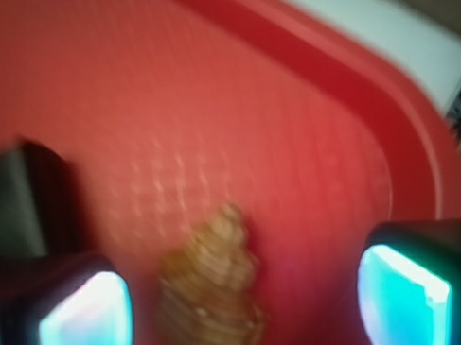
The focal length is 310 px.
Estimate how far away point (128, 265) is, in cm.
10.8
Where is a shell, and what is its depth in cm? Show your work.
Position in the image: (212, 299)
Edge pixels: (159, 300), (251, 289)
Apparent span = sqrt((251 - 159)^2 + (300 - 289)^2) = 93 px
Actual span ≈ 3.0 cm
Depth = focal length * actual span / apparent span = 310 * 3.0 / 93 = 10.0 cm
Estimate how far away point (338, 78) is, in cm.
11.5
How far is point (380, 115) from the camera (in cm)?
11.1
